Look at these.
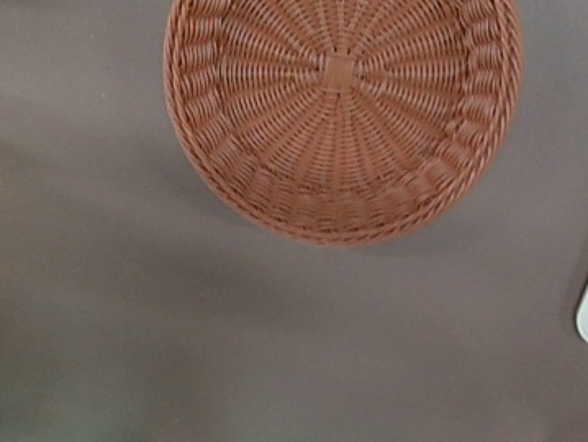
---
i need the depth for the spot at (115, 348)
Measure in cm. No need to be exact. 68
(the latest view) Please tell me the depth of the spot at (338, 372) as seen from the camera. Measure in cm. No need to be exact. 67
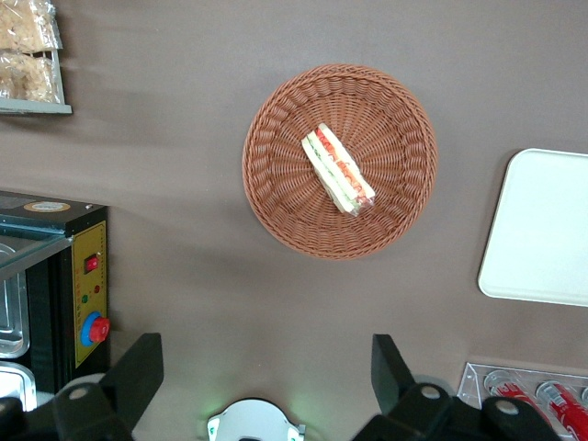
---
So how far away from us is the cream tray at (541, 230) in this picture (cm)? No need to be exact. 61
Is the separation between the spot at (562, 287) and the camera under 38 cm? no
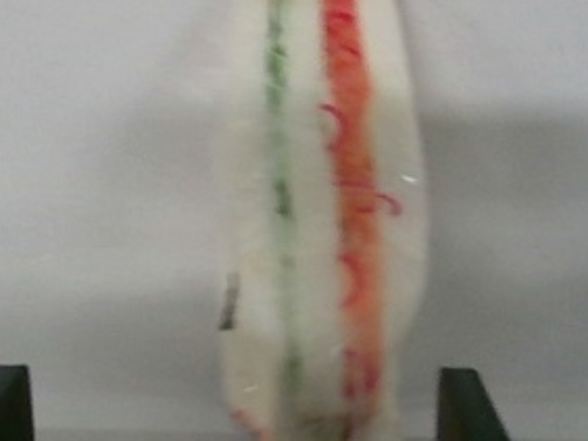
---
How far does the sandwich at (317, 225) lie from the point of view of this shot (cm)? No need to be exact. 24
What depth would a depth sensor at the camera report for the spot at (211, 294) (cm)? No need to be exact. 28
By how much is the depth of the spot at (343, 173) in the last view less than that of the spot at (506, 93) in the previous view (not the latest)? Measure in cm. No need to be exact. 32
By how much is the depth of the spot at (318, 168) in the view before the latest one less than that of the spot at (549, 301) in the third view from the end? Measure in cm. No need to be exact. 11
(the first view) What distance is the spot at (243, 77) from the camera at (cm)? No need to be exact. 58
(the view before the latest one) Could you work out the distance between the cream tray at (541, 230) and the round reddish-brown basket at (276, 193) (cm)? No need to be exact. 46
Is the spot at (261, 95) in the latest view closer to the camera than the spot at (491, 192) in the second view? yes
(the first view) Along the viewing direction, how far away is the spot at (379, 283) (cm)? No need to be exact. 64
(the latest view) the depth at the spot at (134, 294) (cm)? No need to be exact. 28
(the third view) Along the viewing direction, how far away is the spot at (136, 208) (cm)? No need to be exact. 27
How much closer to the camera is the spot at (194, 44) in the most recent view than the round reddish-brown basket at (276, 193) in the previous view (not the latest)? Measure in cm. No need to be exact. 34
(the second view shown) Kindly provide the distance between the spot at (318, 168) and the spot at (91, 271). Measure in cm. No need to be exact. 41
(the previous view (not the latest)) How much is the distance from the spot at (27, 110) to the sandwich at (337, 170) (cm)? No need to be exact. 45
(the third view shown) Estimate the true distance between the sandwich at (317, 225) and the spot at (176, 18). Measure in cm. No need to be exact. 8
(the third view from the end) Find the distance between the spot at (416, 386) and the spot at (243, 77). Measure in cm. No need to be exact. 36
